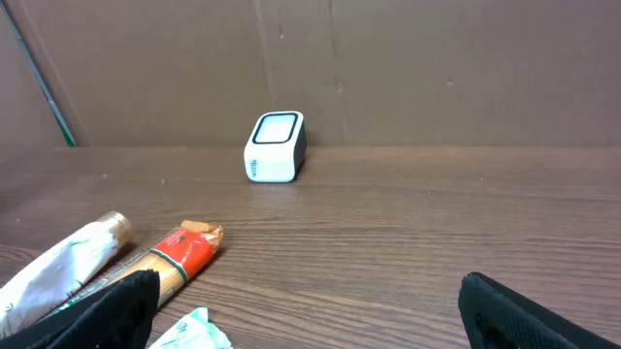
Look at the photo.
Query: need to line the fingers up with the white barcode scanner, which way, left or right?
A) right
B) left
Result: B
Query: How far ahead of your fingertips is the white barcode scanner, counting only the way the gripper faces?
A) 20 centimetres
B) 42 centimetres
Result: B
